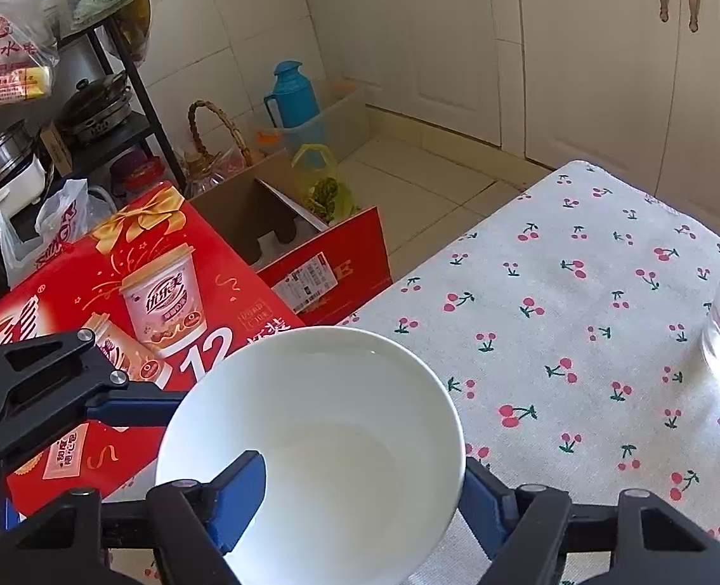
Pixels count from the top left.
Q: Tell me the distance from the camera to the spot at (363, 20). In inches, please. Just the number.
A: 51.4
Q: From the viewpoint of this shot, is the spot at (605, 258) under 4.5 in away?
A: nope
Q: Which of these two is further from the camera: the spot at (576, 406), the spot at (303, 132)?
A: spot at (303, 132)
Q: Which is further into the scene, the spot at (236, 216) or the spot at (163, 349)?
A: spot at (236, 216)
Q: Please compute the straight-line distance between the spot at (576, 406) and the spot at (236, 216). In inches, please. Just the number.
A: 30.7
